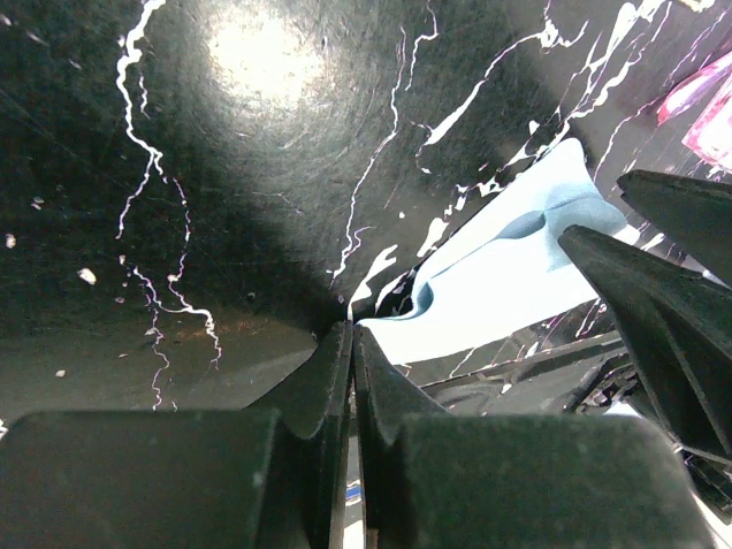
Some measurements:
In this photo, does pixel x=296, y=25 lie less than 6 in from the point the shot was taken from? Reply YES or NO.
YES.
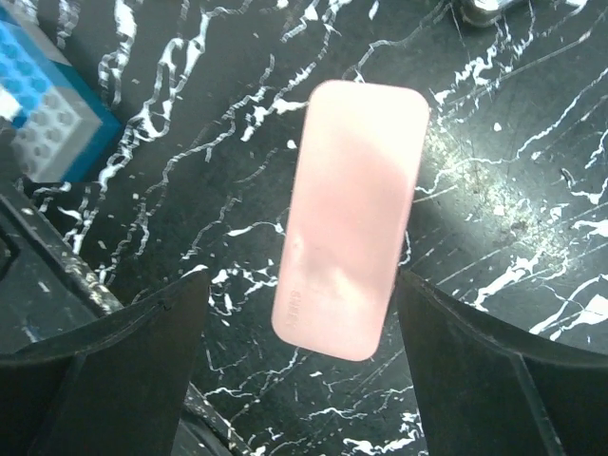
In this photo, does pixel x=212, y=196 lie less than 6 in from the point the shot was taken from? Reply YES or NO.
NO.
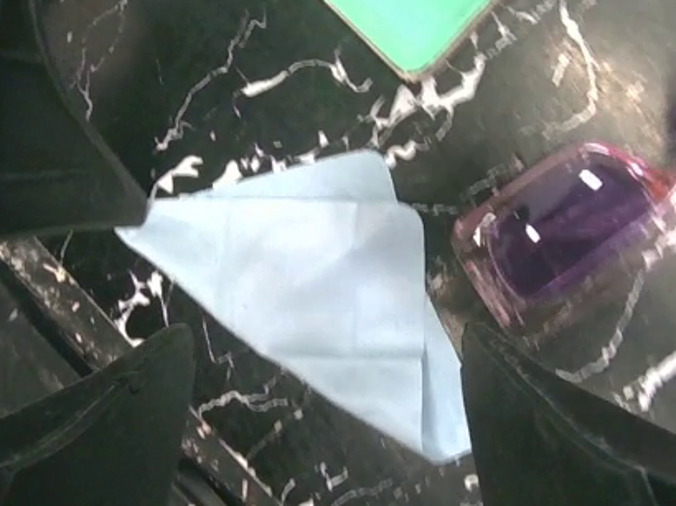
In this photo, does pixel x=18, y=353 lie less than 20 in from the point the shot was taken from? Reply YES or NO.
YES.
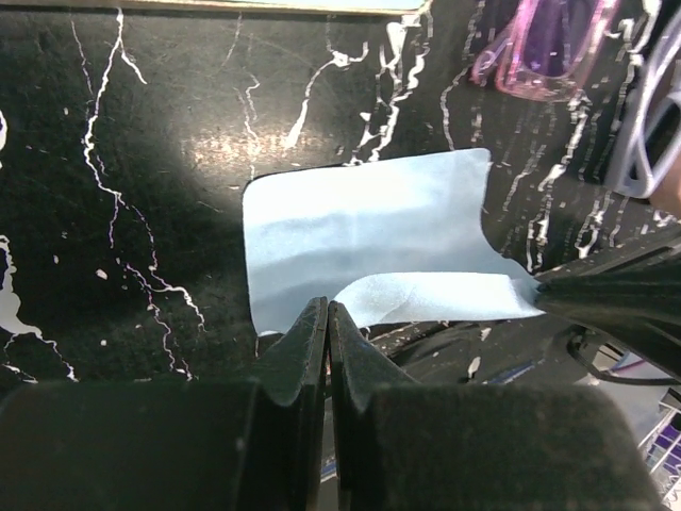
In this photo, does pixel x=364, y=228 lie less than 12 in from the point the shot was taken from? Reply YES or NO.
YES.
